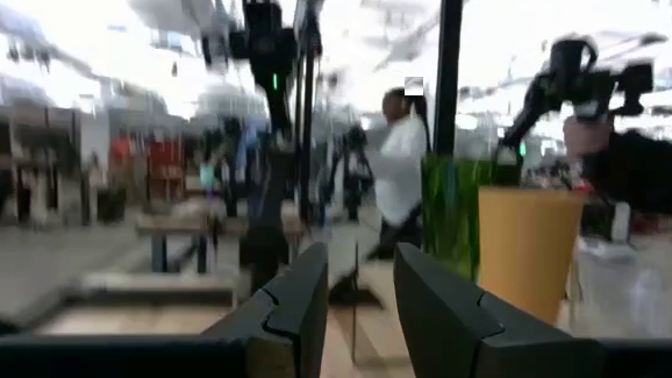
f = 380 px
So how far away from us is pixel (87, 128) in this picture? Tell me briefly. Depth: 177.9 inches.
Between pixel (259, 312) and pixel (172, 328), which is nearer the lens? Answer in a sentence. The closer one is pixel (259, 312).
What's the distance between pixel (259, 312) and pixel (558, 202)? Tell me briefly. About 12.0 inches, straight-line.
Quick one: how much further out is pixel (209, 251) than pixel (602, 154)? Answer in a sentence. Pixel (209, 251) is farther by 42.5 inches.
